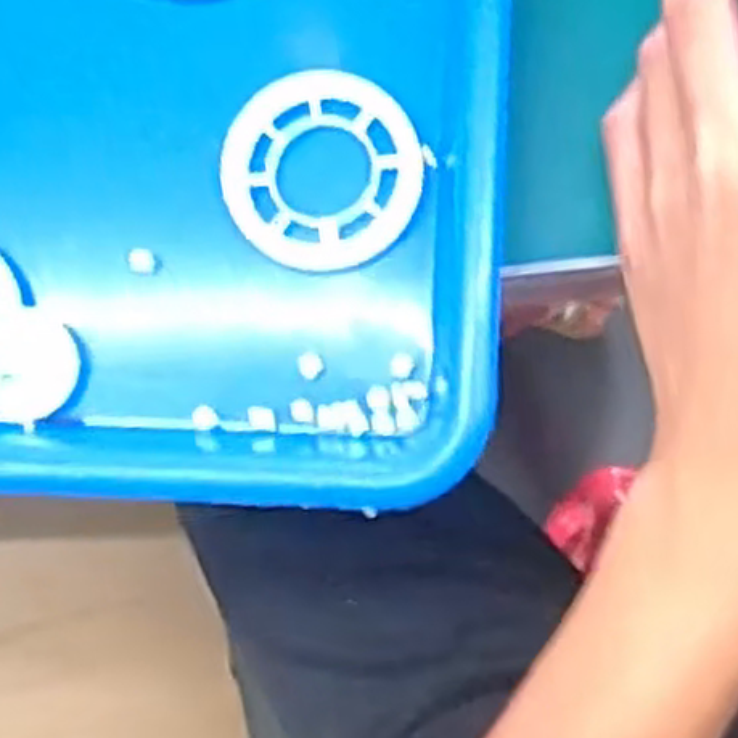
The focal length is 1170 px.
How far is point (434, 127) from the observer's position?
1.145 feet

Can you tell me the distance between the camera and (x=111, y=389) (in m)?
0.362

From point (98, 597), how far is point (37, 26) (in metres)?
0.417

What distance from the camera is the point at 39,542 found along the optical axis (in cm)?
69.9

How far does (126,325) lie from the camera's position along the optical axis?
36.3 cm

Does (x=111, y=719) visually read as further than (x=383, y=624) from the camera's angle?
Yes

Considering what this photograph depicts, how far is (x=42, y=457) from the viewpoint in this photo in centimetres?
34.9

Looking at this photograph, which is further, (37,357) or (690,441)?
(37,357)

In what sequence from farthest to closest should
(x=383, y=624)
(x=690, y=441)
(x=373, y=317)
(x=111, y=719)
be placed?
(x=111, y=719) → (x=383, y=624) → (x=373, y=317) → (x=690, y=441)

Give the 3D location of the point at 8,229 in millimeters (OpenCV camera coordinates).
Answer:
(-107, -42, 370)

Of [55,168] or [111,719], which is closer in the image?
[55,168]

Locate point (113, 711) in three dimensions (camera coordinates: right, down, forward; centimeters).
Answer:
(-15.0, 20.4, 71.6)

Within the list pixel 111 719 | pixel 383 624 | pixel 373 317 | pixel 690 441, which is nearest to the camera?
pixel 690 441

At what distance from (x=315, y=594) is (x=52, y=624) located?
24.8cm

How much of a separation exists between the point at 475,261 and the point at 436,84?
0.207 ft

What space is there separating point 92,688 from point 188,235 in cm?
43.3

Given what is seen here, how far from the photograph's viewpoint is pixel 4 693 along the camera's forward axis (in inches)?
27.42

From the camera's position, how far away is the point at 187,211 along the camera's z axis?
14.25 inches

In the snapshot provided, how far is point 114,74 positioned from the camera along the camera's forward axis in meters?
0.370

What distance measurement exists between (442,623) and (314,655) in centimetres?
6.1

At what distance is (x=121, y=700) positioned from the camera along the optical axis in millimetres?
719

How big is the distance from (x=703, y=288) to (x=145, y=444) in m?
0.167

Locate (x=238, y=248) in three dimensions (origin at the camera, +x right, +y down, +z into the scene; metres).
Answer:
(-0.038, -0.036, 0.357)
